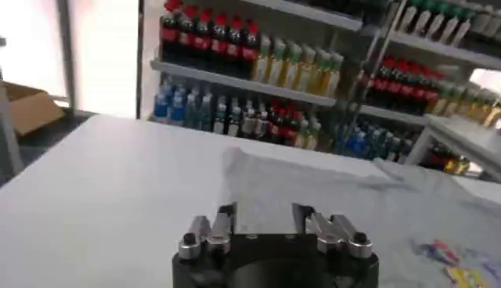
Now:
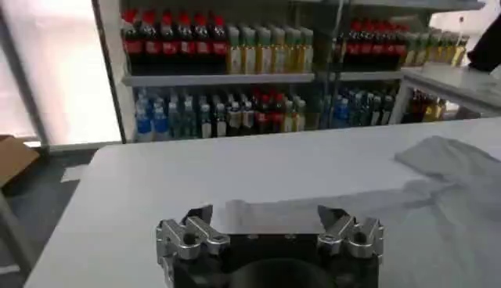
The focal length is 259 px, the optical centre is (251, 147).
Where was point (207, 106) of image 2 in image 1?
[225, 107]
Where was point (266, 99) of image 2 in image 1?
[283, 113]
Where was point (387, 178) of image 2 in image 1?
[358, 211]
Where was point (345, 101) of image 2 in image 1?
[362, 134]
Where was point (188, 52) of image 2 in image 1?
[217, 51]
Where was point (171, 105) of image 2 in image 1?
[191, 97]
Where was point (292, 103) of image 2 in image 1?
[307, 123]
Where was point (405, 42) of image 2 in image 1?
[438, 90]
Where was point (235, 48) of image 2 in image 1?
[263, 57]
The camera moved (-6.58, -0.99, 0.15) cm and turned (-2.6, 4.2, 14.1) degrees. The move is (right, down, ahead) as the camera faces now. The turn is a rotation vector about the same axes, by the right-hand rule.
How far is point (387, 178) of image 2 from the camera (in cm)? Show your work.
Same point in image 1: (358, 211)
Lens distortion: small
Without the rotation = (358, 211) rotated by (2.6, -4.2, -14.1) degrees = (346, 173)
Parallax in x = 346 − 387 = -41 px
Pixels from centre = 346 − 251 = 95 px
Depth = (focal length × move right − pixels from centre × move ahead) ÷ parallax = (259 × (-6.58) − 95 × 0.15) ÷ (-41) = (-1704.22 − 14.25) ÷ (-41) = -1718.47 ÷ (-41) = 41.9 cm
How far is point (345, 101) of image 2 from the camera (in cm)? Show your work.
Same point in image 1: (362, 134)
Lens distortion: small
Without the rotation = (362, 134) rotated by (2.6, -4.2, -14.1) degrees = (333, 99)
Parallax in x = 333 − 345 = -12 px
Pixels from centre = 333 − 251 = 82 px
Depth = (focal length × move right − pixels from centre × move ahead) ÷ parallax = (259 × (-6.58) − 82 × 0.15) ÷ (-12) = (-1704.22 − 12.3) ÷ (-12) = -1716.52 ÷ (-12) = 143.0 cm
